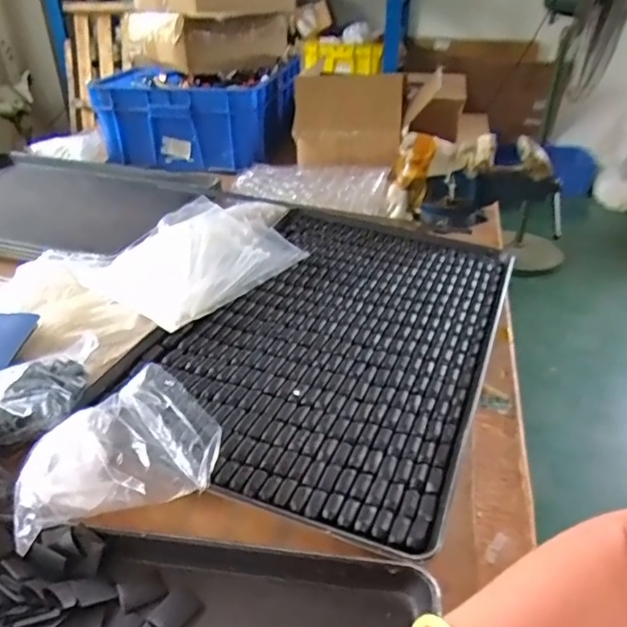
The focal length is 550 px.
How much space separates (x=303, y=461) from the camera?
523 millimetres

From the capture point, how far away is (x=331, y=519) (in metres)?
0.47

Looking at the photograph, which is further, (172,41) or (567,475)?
(567,475)

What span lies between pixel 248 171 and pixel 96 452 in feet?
3.01

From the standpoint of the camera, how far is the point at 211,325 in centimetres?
70.5

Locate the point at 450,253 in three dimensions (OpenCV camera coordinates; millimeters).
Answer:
(224, -99, 892)

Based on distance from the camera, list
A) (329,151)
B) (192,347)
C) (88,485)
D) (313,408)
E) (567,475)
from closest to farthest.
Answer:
(88,485) < (313,408) < (192,347) < (329,151) < (567,475)

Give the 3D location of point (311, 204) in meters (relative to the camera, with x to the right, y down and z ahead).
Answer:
(-0.004, -0.217, 1.088)

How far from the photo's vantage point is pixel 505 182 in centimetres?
107.6

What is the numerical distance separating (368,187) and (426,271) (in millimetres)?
346

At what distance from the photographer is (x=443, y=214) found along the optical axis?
42.66 inches

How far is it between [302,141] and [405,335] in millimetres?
728

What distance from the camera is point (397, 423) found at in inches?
22.38

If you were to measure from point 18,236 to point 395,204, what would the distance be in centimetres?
77.1

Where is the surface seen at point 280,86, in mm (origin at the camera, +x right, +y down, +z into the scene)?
(-91, -616, 1480)

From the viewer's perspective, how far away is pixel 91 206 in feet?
3.72

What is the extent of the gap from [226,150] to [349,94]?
13.39 inches

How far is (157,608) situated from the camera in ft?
1.35

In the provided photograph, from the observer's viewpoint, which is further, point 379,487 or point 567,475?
point 567,475

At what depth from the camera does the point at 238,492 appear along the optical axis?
1.603 ft

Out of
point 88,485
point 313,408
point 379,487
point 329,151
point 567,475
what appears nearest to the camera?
point 88,485

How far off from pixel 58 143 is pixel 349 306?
3.073ft

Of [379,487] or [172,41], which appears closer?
[379,487]
